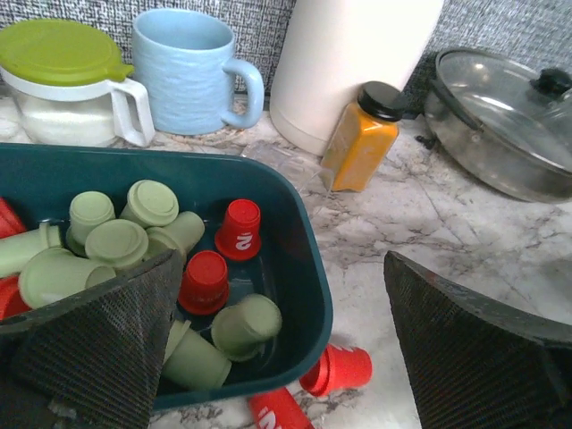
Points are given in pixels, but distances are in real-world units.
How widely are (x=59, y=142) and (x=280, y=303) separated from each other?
0.755ft

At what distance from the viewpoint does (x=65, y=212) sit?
0.838 ft

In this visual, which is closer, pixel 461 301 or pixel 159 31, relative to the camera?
pixel 461 301

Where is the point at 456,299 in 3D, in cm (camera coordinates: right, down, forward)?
(4.5, 2.2, 9.2)

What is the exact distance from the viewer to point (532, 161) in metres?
0.37

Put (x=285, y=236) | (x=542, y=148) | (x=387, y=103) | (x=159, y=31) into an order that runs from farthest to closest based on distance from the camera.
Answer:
(x=542, y=148) → (x=159, y=31) → (x=387, y=103) → (x=285, y=236)

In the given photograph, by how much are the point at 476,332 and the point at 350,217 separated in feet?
0.90

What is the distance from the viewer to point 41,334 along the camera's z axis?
6.4 cm

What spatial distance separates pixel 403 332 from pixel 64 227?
245mm

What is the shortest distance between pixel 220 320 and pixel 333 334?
0.09 meters

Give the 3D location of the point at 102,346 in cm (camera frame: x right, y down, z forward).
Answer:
(-4.5, 3.2, 8.4)

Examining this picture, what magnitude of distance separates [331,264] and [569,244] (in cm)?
32.4

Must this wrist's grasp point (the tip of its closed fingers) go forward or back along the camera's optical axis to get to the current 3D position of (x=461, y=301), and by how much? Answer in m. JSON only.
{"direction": "back", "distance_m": 0.059}

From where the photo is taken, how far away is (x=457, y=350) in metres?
0.09

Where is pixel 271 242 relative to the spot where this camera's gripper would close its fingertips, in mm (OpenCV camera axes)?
(-5, 4, 134)

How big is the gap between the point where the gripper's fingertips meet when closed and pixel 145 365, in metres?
0.06

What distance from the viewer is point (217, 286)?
223 millimetres

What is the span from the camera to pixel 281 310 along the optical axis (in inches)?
10.08

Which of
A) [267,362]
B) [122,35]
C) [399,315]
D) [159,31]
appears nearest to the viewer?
[399,315]

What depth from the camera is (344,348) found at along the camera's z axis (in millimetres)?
235

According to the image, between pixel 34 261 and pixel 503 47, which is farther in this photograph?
pixel 503 47

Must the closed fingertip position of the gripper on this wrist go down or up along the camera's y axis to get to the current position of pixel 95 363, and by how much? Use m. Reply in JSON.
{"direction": "down", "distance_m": 0.017}

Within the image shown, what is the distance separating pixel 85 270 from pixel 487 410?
0.20m

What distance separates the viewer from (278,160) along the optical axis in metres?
0.37

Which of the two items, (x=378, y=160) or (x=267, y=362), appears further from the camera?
(x=378, y=160)

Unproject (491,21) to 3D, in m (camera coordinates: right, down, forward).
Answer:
(0.297, -0.281, 0.501)

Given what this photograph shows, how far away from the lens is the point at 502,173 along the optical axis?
404 mm
